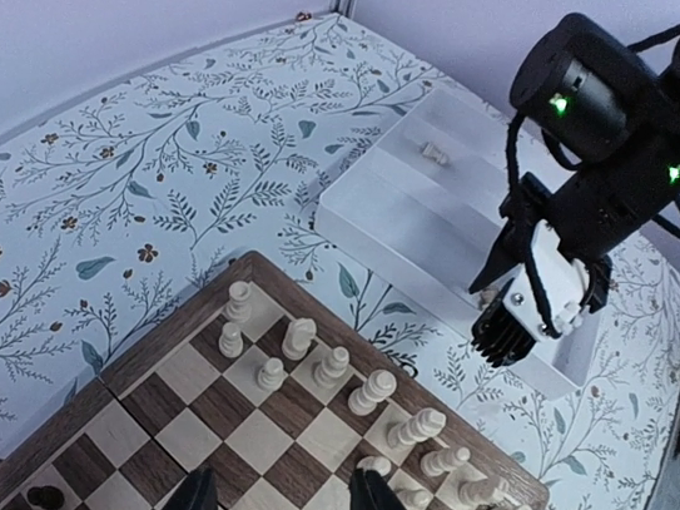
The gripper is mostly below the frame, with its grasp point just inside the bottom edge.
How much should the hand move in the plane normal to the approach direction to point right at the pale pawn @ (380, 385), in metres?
right by 0.051 / down by 0.062

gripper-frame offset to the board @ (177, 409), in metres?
left by 0.065 / down by 0.092 / forward by 0.122

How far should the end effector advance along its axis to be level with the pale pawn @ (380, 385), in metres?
0.110

